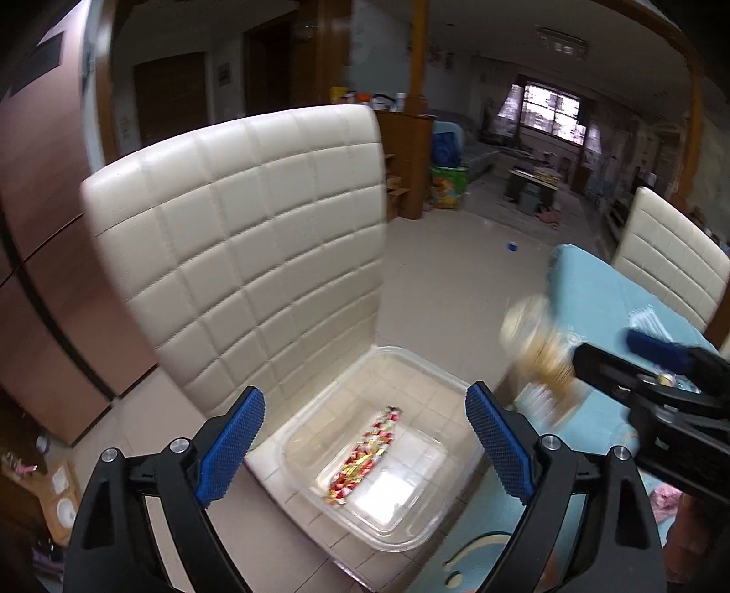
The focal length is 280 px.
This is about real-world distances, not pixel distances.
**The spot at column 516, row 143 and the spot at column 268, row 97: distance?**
462.1 centimeters

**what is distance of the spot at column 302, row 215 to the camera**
33.1 centimeters

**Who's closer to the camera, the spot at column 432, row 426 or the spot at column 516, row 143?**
the spot at column 432, row 426

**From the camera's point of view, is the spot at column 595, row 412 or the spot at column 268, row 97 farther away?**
the spot at column 268, row 97

